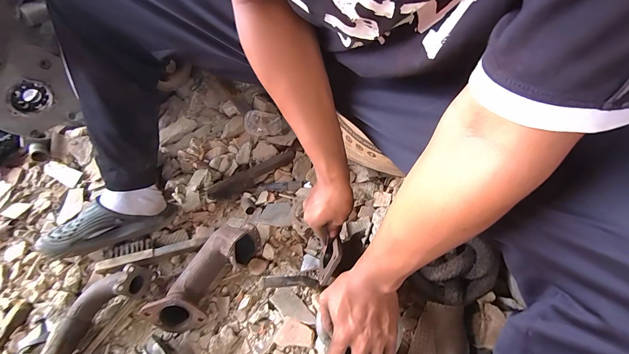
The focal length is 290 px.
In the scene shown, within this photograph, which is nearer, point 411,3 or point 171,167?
point 411,3

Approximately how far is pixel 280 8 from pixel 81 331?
661 mm

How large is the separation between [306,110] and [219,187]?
0.423 meters

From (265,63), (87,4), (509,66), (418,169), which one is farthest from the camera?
(87,4)

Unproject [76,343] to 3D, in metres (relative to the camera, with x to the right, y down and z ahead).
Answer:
(-0.442, 0.310, 0.535)

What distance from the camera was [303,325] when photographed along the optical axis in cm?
52.7

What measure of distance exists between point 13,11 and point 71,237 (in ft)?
1.367

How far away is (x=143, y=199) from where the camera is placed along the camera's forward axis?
63.3cm

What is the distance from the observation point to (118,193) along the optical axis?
23.81 inches

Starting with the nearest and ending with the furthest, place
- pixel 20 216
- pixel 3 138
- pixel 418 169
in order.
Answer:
pixel 418 169
pixel 20 216
pixel 3 138

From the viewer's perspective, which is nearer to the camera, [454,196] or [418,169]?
[454,196]

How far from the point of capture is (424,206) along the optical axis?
0.245m

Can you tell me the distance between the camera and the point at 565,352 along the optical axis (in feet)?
0.788

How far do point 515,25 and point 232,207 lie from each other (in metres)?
0.667

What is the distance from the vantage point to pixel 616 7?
12.8cm

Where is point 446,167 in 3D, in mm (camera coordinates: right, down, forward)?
(102, -7, 223)

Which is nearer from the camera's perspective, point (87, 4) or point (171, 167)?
point (87, 4)

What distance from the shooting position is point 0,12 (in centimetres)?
46.6

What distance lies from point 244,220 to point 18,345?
481 mm

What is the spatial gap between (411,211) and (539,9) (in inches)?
6.56

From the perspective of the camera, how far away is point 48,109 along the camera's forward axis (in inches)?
24.73

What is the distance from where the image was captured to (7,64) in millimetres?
517

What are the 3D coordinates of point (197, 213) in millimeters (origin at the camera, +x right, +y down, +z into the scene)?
(-292, 91, 718)
